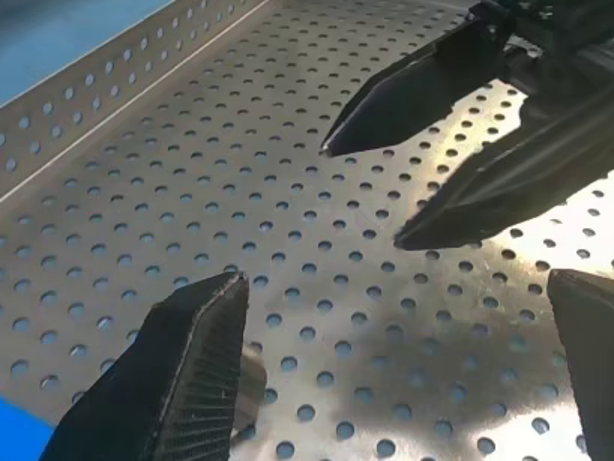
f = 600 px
Give me the range from the camera to point (437, 155). [millimetres] Answer: 298 millimeters
Give me the depth of point (78, 219). [millimetres] Answer: 275 millimeters
Where along the depth axis is point (341, 332), counting from the camera in millimetres? Answer: 223 millimeters
Please report the distance between the lens and point (36, 132). [millimetres] Answer: 297 millimeters
How far away does point (374, 349) sit from the point where this was shot in millimetres? Answer: 217 millimeters
How far away from the viewer does point (490, 398) sit in millimetres? Answer: 199 millimeters
